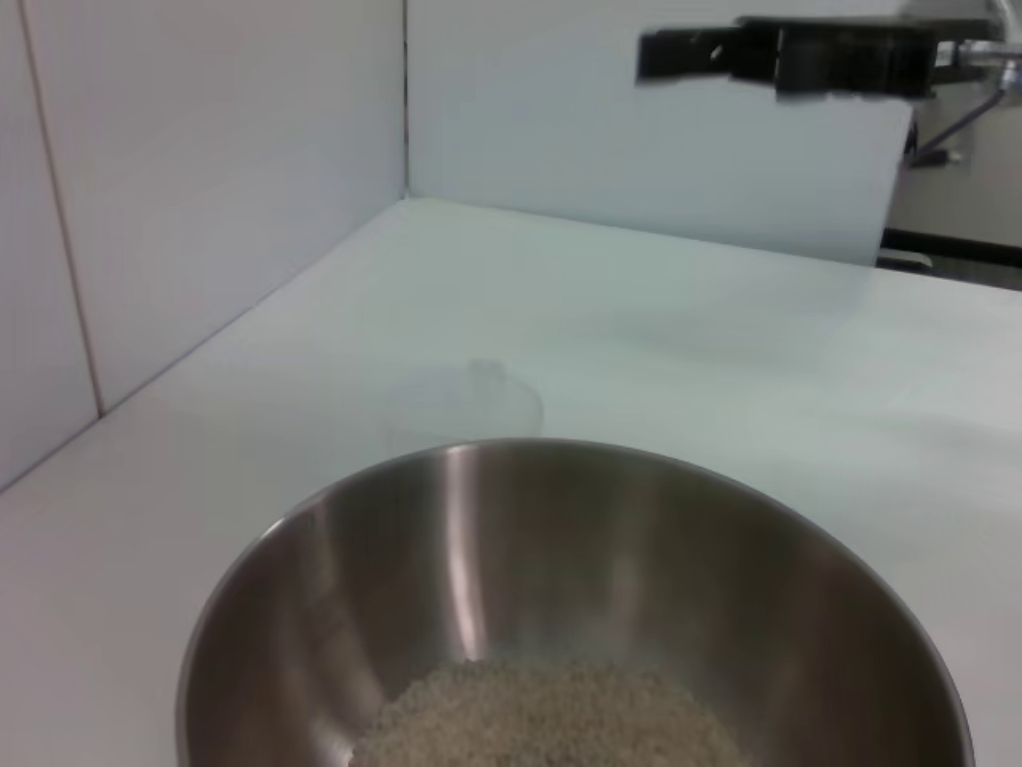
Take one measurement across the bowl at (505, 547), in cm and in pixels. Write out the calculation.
True size ≈ 21.9 cm
Opposite edges: (208, 603), (901, 603)
Apparent size = 901 − 208 = 693 px
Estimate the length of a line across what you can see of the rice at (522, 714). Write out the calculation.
True size ≈ 12.3 cm
Opposite edges: (380, 714), (709, 714)
Apparent size = 709 − 380 = 329 px
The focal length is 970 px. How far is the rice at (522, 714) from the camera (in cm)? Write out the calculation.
Distance = focal length × true size ÷ apparent size = 970 × 12.3 ÷ 329 = 36.3 cm
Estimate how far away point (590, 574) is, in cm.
39.2
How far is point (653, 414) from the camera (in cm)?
56.0
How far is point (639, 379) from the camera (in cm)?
59.4
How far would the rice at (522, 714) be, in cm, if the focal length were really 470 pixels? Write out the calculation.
Distance = focal length × true size ÷ apparent size = 470 × 12.3 ÷ 329 = 17.6 cm
